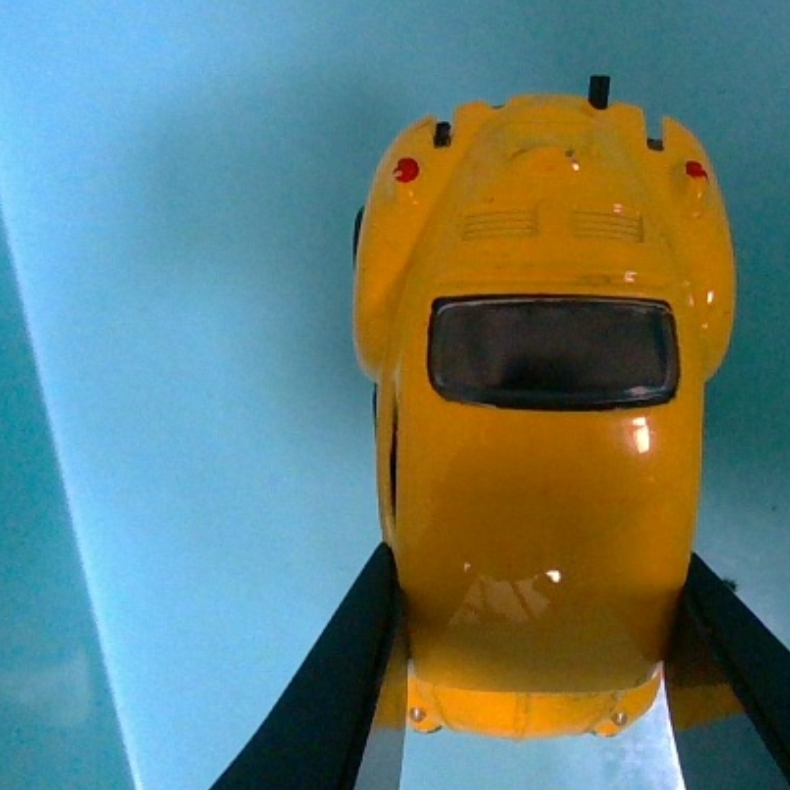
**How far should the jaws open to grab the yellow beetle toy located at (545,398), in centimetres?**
3.6

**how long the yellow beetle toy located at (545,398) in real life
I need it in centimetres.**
7.6

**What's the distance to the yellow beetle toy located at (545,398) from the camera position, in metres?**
0.081

